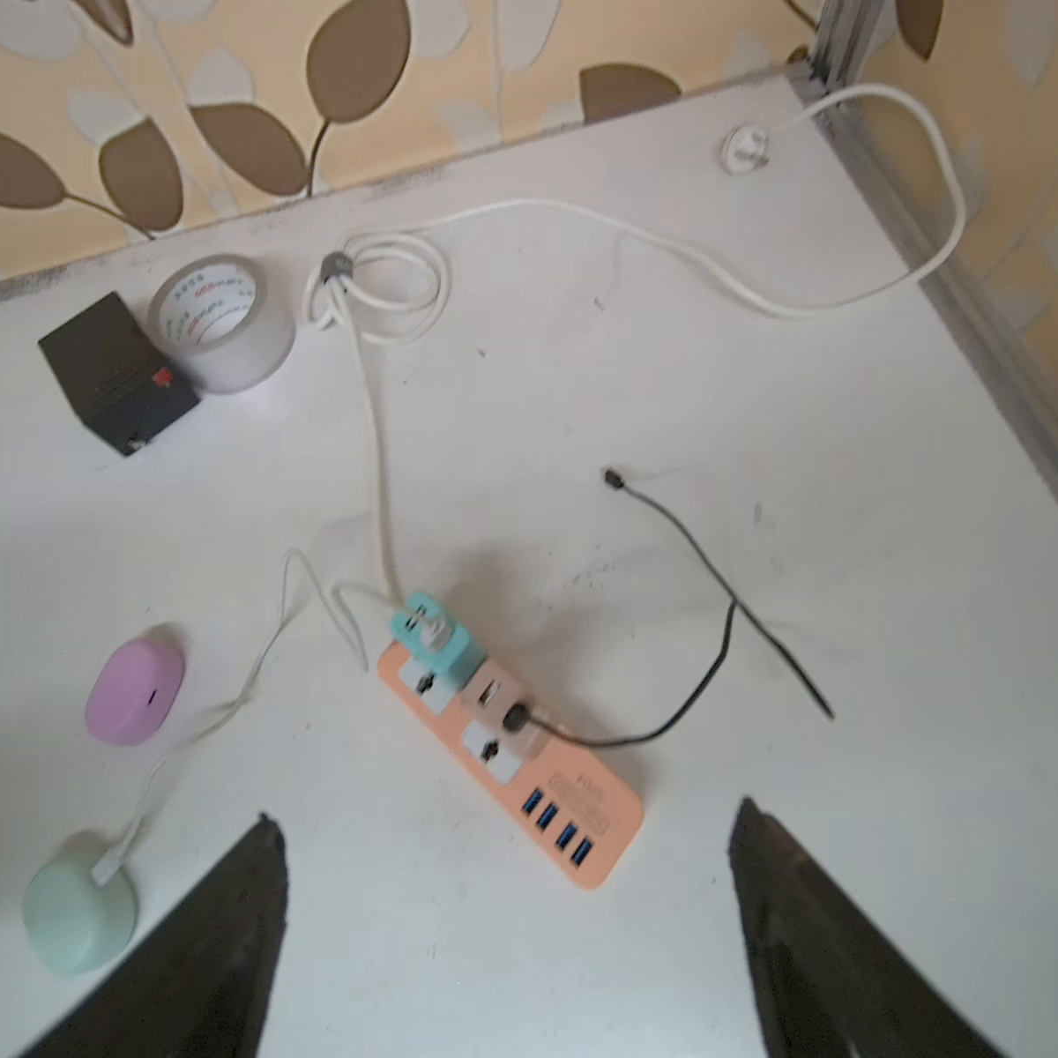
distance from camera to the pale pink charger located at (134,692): 14.6 inches
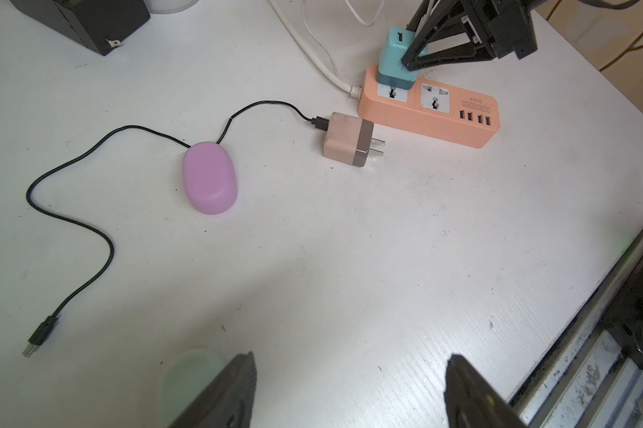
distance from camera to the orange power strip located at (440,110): 11.7 inches
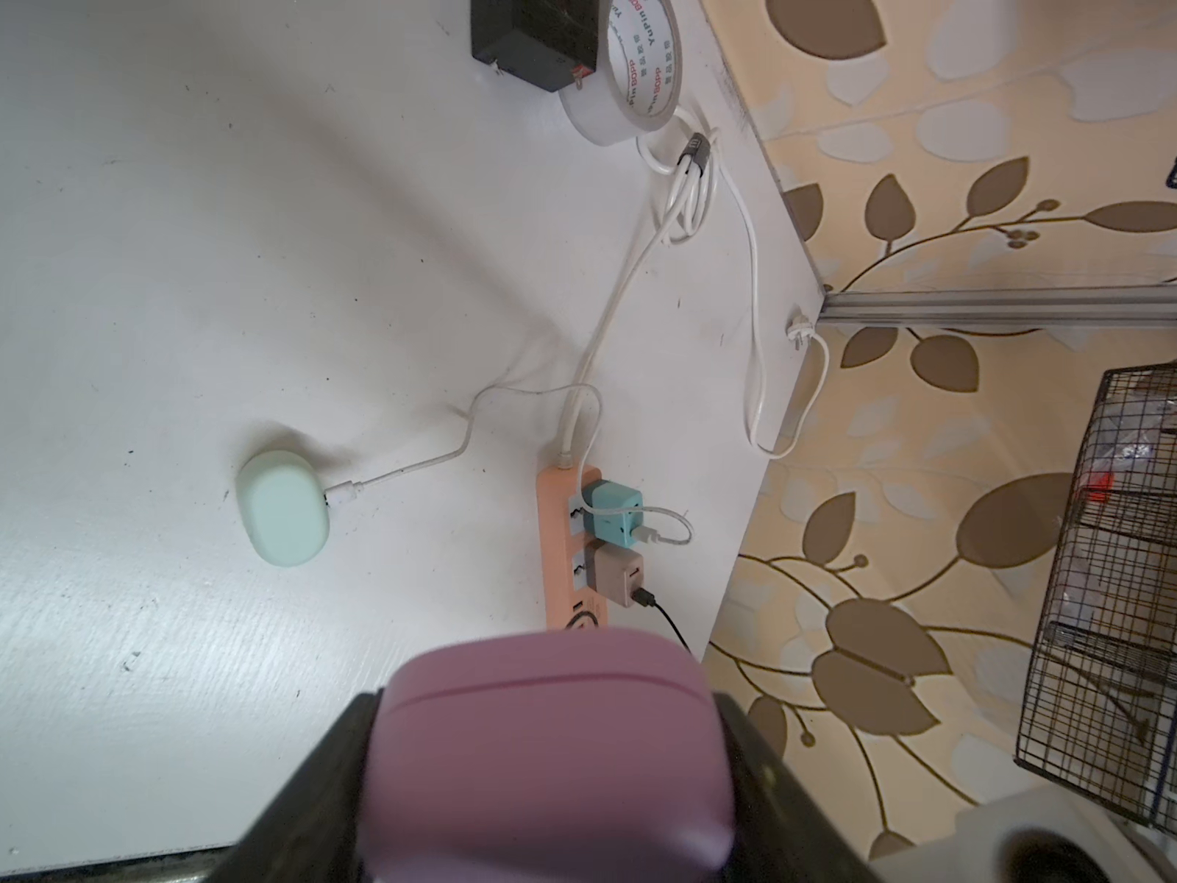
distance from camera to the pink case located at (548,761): 2.6 inches
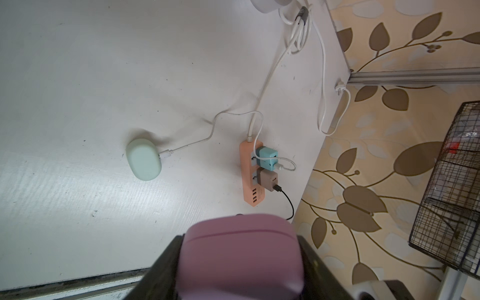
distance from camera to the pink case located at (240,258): 2.6 inches
